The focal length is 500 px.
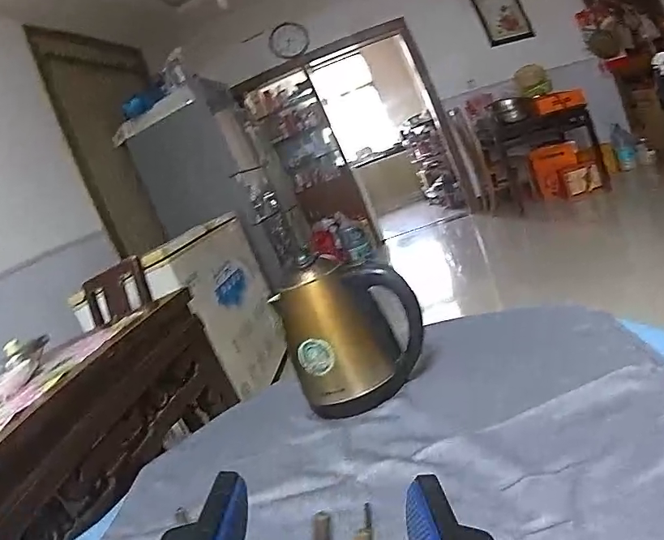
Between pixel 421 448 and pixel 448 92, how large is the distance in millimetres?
4531

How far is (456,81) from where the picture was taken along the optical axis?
14.680ft

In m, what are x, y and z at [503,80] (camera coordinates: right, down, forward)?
(1.639, -1.884, 4.401)

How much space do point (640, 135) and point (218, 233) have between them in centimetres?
420.1

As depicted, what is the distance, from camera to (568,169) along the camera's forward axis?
3.925 meters

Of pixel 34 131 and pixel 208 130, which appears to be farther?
pixel 208 130

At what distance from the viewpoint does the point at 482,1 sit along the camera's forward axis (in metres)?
4.208

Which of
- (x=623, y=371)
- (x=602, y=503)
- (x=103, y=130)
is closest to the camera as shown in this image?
(x=602, y=503)

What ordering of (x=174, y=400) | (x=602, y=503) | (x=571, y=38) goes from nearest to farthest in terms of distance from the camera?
(x=602, y=503) < (x=174, y=400) < (x=571, y=38)

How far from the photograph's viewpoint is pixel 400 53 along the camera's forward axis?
4.622 m

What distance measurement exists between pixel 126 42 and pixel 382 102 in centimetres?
250.0

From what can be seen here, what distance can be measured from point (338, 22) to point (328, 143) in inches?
49.05

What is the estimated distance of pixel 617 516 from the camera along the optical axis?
0.328 meters

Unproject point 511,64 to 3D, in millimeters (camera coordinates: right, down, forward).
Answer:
(1713, -2053, 4351)

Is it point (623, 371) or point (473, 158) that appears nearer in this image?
point (623, 371)

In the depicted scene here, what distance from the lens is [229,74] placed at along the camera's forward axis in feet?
15.320

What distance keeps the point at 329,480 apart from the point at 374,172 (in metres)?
4.756

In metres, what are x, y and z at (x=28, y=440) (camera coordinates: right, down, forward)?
(-0.440, 0.229, 0.592)

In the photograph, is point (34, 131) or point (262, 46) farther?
point (262, 46)

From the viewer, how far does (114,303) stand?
64.96 inches

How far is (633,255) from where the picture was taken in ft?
7.650

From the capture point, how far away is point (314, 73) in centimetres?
479.8

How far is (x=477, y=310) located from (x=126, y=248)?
78.83 inches
